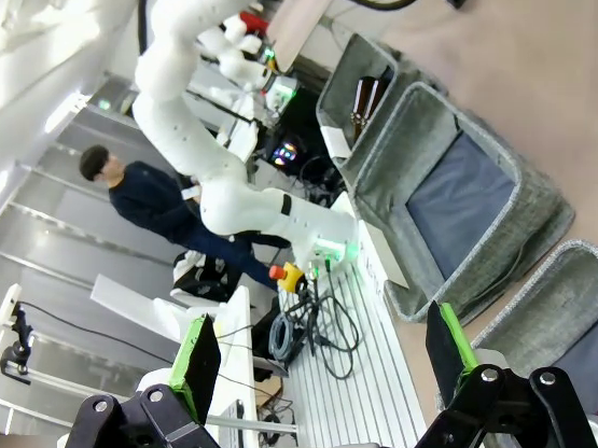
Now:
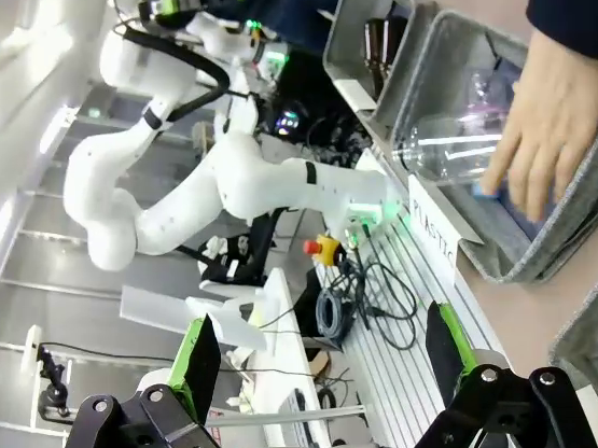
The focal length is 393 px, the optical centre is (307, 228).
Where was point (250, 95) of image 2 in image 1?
[253, 121]
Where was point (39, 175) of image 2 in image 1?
[39, 152]
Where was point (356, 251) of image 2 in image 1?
[315, 282]
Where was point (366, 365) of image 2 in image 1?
[306, 389]
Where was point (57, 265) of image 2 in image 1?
[38, 243]
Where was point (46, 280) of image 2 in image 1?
[25, 255]
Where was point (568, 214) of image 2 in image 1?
[477, 272]
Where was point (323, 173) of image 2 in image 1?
[297, 207]
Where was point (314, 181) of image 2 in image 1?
[287, 212]
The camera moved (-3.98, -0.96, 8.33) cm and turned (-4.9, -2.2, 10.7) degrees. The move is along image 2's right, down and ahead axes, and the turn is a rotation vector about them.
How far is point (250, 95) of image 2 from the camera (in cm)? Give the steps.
Match in image 1: (253, 121)
Lens distortion: too large to triangulate
Depth ~ 218.6 cm
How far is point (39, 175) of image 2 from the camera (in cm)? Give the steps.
Match in image 1: (39, 152)
Lens distortion: too large to triangulate
Depth ~ 340.5 cm
